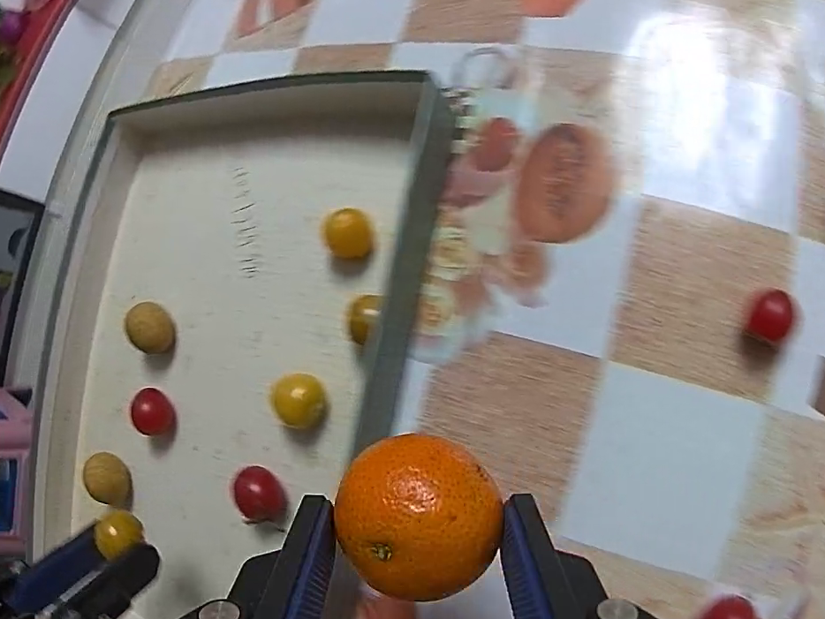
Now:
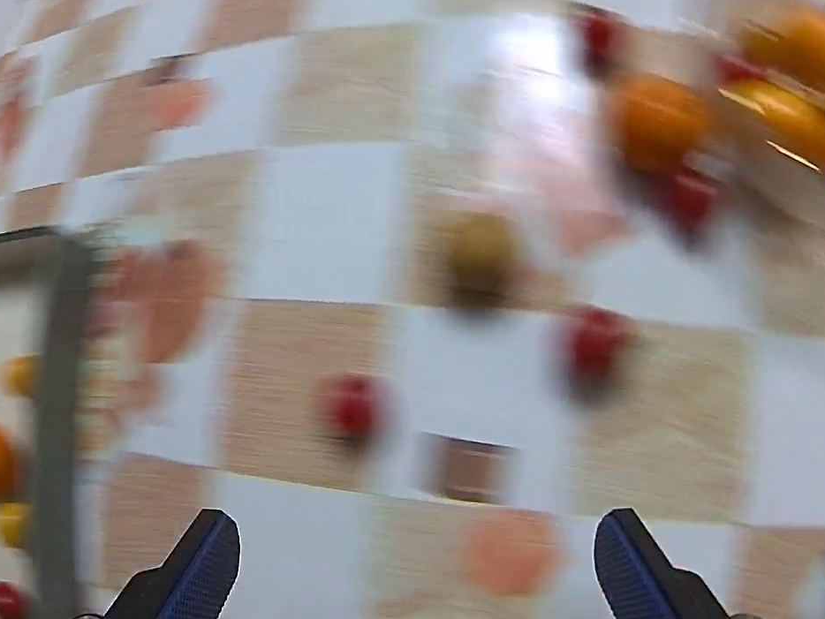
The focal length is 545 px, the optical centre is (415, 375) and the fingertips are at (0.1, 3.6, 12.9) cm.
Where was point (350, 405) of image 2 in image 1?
[773, 318]
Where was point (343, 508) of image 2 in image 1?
[739, 415]
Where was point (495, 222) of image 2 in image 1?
out of view
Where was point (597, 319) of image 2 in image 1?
out of view
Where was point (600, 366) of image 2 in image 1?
out of view
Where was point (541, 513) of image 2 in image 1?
out of view
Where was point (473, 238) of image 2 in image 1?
out of view
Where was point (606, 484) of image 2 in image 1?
out of view
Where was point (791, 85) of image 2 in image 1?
out of view
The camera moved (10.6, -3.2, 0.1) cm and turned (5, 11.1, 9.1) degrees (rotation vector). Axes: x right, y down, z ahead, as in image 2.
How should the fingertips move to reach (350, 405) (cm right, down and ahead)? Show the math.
Match in image 1: (773, 318)
Lens distortion: too large to triangulate
Depth ≈ 17.1 cm
Right of the camera = (x - centre x) · depth / focal length = (350 - 415) · 17.1 / 545 = -2.0 cm
Down from the camera = (y - centre y) · depth / focal length = (405 - 375) · 17.1 / 545 = 0.9 cm
From the fingertips = (right, down, depth) - fingertips = (-2.0, 0.9, 17.1) - (0.1, 3.6, 12.9) = (-2.1, -2.7, 4.2) cm
Between the fingers? no
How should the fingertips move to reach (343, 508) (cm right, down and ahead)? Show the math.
Match in image 1: (739, 415)
Lens distortion: too large to triangulate
Depth ≈ 18.3 cm
Right of the camera ≈ -2.5 cm
Down from the camera ≈ 4.6 cm
From the fingertips = (right, down, depth) - fingertips = (-2.5, 4.6, 18.3) - (0.1, 3.6, 12.9) = (-2.6, 1.0, 5.4) cm
Between the fingers? no
